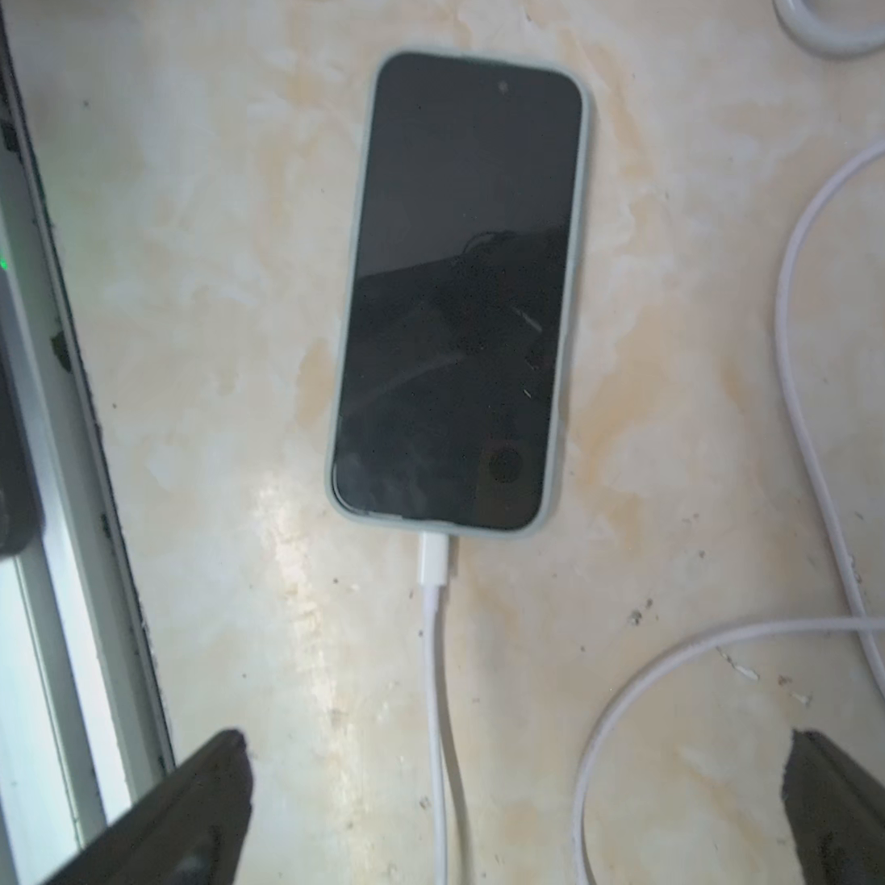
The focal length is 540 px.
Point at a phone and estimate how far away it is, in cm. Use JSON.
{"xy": [442, 459], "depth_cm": 18.0}
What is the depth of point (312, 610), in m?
0.181
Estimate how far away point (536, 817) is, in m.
0.182
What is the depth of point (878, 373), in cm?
19.5
